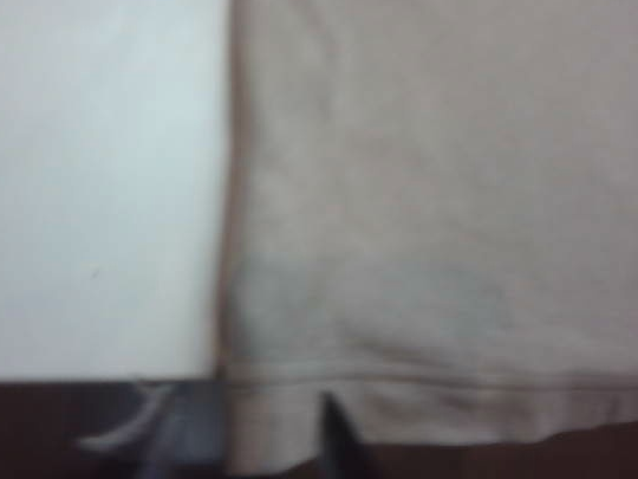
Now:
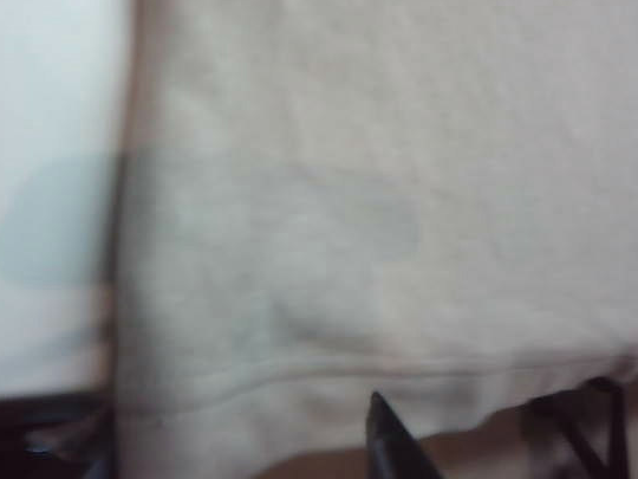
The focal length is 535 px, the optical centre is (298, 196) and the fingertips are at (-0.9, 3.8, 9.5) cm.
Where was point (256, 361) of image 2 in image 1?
[326, 360]
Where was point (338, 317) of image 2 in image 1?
[390, 334]
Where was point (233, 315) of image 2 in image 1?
[304, 324]
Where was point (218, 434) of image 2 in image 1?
[294, 406]
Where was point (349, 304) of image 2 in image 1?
[398, 324]
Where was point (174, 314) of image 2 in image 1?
[259, 321]
